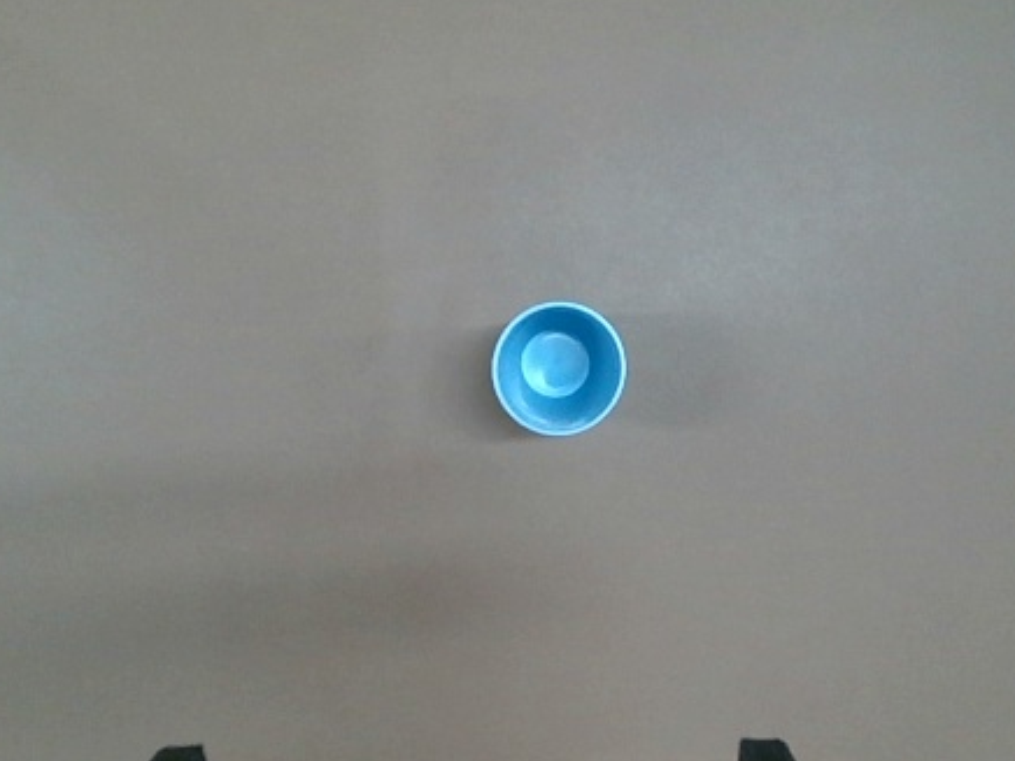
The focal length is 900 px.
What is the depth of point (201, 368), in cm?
64.0
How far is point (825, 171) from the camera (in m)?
0.616
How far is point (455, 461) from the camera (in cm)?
64.4
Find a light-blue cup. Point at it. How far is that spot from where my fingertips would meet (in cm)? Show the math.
Where the fingertips would meet: pixel (475, 757), depth ≈ 16.4 cm
Light-blue cup: pixel (557, 357), depth ≈ 62.3 cm
Ahead = object depth − fingertip depth = 62.3 − 16.4 = 45.9 cm
Right of the fingertips ≈ 2.7 cm
Down from the fingertips ≈ -11.0 cm
Distance = √(ahead² + right² + down²) = √(45.9² + 2.7² + (-11.0)²) = 47.3 cm
